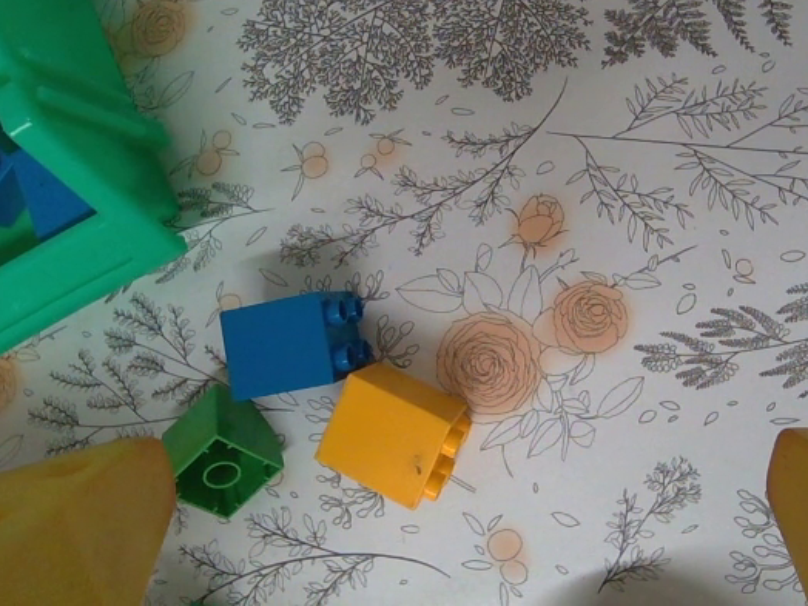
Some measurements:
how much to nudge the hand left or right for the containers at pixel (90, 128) left 128mm
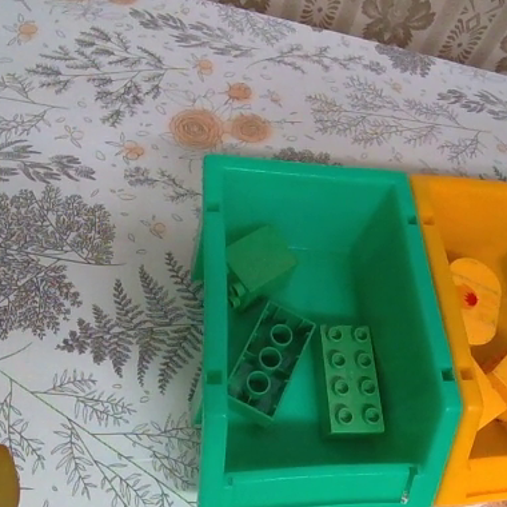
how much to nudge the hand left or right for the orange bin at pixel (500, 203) right 146mm
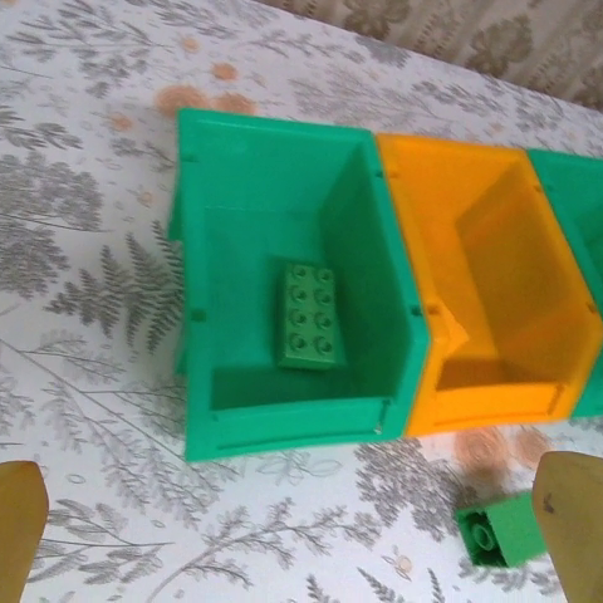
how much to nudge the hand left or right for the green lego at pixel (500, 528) right 119mm
